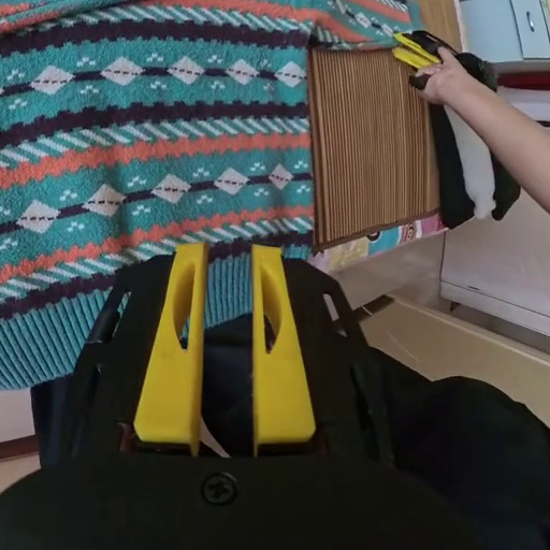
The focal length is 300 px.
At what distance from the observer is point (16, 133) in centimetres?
20.4

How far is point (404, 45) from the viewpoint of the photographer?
419 mm

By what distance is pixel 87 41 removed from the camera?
21.3 centimetres

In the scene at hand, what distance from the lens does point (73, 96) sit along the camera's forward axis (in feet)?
0.738

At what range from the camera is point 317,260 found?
0.502m

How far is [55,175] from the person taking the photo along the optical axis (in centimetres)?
23.7

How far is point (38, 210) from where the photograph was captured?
23.9 cm

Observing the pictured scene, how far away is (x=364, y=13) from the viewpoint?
35.9cm

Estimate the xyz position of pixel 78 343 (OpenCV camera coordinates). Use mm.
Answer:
(-216, 81, 287)

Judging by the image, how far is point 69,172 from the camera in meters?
0.243
